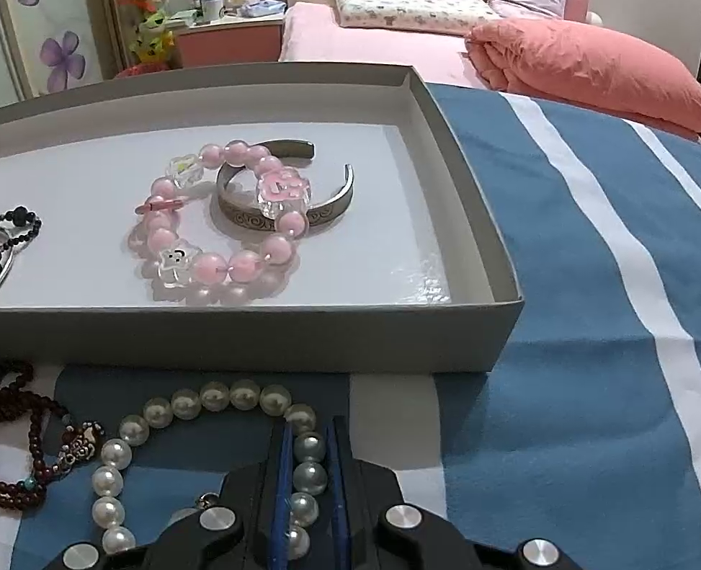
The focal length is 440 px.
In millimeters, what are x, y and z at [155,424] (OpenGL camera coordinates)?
(-59, -42, -121)

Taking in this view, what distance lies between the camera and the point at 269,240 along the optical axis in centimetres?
16.4

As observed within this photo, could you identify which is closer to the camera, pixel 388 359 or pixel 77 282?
pixel 388 359

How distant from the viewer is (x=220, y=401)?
12.7 cm

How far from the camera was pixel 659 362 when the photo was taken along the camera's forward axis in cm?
15.1

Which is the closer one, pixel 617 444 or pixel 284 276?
pixel 617 444

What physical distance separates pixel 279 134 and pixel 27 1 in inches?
64.37

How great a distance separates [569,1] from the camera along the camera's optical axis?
167.2 cm

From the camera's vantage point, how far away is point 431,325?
0.399 feet

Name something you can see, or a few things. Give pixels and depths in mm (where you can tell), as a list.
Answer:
- pink bead bracelet (203, 267)
- large white pearl bracelet (173, 408)
- metal cuff (238, 212): 187 mm
- grey box tray (166, 328): 117 mm

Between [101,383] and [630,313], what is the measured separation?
212 mm

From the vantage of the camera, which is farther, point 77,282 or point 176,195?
point 176,195

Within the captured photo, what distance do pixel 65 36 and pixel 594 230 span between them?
77.92 inches

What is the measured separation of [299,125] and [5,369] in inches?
8.21

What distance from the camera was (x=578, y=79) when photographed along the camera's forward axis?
905 mm

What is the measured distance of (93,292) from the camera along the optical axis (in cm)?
15.9

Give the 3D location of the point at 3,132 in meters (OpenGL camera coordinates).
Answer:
(-0.261, 0.125, -0.250)

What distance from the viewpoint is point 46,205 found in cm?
20.3
